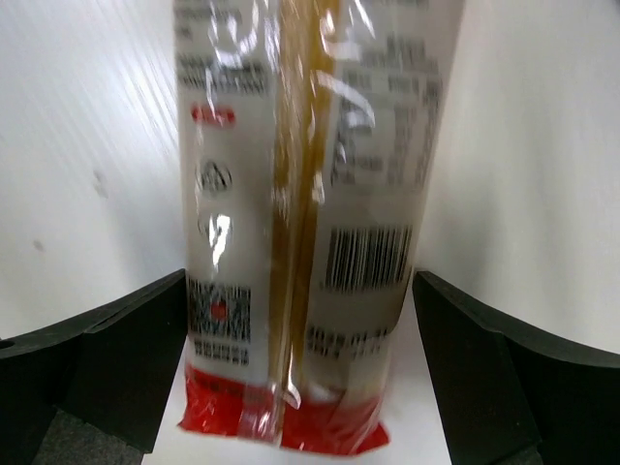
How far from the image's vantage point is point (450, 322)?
0.355 ft

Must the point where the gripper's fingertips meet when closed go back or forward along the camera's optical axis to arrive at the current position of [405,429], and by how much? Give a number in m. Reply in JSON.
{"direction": "forward", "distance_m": 0.032}

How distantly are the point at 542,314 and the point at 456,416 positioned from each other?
75 mm

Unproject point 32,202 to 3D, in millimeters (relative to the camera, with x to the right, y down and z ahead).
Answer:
(-108, -10, 142)

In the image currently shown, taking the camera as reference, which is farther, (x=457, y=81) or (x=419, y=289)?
(x=419, y=289)

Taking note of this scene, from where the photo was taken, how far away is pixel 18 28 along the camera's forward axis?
118mm

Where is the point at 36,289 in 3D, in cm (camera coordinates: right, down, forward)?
(-11.8, 2.5, 15.7)

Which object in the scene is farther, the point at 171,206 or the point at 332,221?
the point at 171,206

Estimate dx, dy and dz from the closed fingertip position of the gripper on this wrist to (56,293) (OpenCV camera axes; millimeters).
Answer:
(-104, 7, 8)

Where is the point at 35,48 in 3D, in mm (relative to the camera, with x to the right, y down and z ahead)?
(-91, -58, 121)

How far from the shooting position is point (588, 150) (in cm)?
12.8

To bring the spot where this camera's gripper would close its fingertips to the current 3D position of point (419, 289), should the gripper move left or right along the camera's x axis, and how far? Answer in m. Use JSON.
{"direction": "right", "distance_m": 0.043}

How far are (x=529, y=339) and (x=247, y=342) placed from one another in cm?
8.0

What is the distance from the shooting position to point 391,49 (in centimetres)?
9.5

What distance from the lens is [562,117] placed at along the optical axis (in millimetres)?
124

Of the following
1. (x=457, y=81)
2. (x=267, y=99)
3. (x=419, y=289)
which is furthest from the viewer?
(x=419, y=289)

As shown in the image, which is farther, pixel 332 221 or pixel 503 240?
pixel 503 240

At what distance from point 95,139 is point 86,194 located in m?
0.022

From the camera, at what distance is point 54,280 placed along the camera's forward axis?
0.155 meters

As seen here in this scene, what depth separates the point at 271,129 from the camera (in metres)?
0.101

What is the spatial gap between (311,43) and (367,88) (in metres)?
0.018

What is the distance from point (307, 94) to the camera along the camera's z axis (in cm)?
9.8

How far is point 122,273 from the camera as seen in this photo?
15.2 cm

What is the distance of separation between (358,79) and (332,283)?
5.7 centimetres

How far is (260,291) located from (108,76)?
86 mm

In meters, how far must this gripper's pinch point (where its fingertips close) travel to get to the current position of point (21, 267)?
0.115

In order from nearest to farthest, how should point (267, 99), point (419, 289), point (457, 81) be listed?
point (267, 99) → point (457, 81) → point (419, 289)
